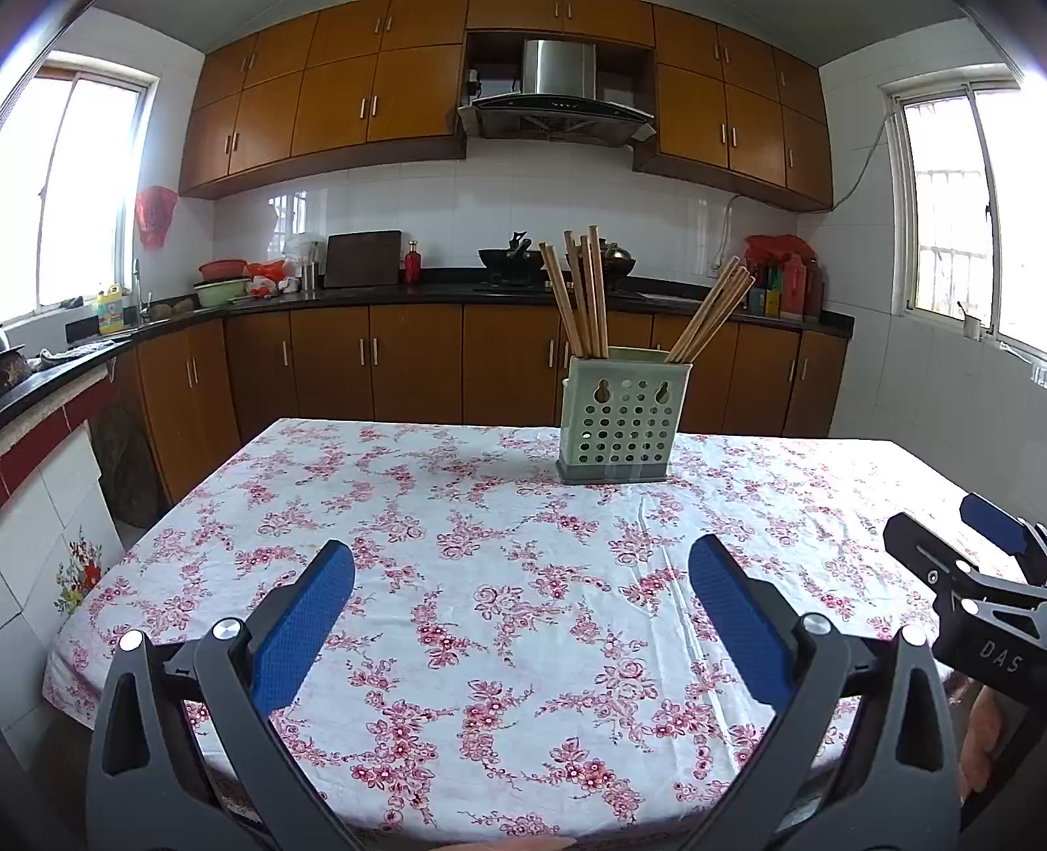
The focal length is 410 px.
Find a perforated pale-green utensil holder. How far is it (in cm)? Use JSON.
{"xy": [623, 403], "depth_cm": 39.9}
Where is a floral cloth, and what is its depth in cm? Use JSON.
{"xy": [525, 666], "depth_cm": 21.4}
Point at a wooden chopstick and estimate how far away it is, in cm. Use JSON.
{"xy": [728, 267], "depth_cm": 32.6}
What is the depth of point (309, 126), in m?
1.272
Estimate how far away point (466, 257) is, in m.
1.886
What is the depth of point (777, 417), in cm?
165.1
